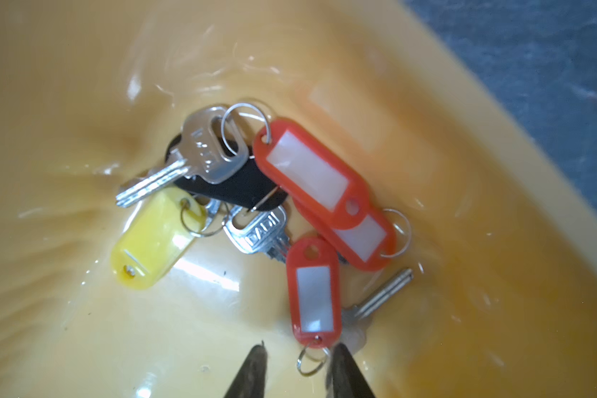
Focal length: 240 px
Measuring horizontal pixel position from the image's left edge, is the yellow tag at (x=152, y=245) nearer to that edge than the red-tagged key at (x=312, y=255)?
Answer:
yes
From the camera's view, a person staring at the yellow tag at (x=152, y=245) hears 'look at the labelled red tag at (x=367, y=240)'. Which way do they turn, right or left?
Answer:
right
